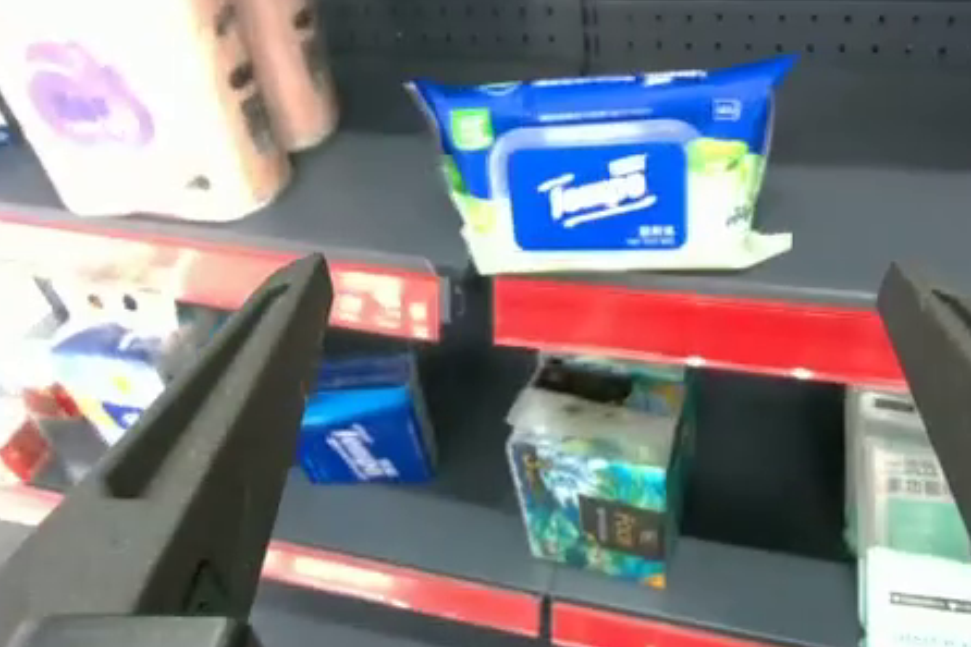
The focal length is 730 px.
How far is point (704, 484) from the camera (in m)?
0.76
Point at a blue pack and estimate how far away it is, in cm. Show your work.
Pixel: (610, 168)
Opposite edges: (447, 183), (764, 162)
Size in the image = sqrt((764 - 447)^2 + (183 - 162)^2) = 318 px
Actual size ≈ 17.1 cm
Depth = focal length * actual size / size in the image = 730 * 17.1 / 318 = 39.3 cm
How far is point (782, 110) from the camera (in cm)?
53.7
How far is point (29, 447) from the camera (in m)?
0.82
